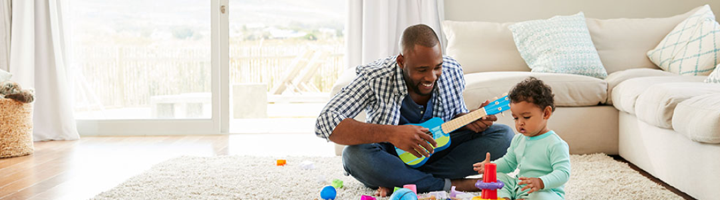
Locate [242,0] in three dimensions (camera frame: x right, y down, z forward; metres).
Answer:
(-0.78, -0.66, 4.95)

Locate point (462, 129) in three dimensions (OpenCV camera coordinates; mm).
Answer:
(336, 96, 2431)

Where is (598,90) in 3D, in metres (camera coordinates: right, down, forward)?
(1.09, -0.05, 3.39)

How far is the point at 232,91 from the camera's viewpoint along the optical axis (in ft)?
16.9

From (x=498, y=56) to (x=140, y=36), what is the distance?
2.25 meters

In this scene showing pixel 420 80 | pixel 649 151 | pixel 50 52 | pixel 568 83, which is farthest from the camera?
pixel 50 52

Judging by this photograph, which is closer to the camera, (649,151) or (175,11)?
(649,151)

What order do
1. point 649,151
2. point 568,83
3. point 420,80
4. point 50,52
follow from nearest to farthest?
1. point 420,80
2. point 649,151
3. point 568,83
4. point 50,52

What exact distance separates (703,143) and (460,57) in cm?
201

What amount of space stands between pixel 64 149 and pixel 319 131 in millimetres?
2287

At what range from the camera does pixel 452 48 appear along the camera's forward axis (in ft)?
13.7

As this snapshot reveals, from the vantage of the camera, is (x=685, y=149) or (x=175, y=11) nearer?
(x=685, y=149)

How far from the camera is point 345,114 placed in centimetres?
224

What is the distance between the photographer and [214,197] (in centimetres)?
238

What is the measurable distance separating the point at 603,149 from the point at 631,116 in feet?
1.04

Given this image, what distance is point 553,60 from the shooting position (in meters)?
3.77

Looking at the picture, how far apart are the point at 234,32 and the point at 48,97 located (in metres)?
1.27

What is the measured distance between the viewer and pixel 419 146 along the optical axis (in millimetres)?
2047

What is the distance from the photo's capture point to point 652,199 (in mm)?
2284

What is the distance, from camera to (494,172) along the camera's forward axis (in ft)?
6.43

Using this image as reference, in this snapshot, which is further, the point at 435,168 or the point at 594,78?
the point at 594,78

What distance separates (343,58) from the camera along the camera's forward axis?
16.7ft

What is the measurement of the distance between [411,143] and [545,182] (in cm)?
37
